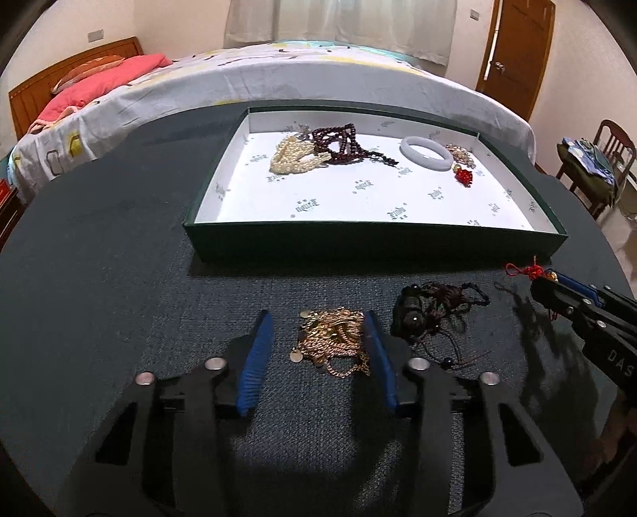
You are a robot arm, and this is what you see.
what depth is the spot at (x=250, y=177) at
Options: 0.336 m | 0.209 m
0.209 m
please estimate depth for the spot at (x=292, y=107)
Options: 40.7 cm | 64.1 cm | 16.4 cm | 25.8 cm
25.8 cm
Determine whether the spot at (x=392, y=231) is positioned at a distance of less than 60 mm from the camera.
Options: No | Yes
No
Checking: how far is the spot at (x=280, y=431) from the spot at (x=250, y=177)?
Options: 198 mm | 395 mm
198 mm
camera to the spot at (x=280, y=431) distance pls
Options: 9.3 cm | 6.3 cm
9.3 cm
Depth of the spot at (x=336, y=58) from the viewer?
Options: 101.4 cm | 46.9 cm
46.9 cm
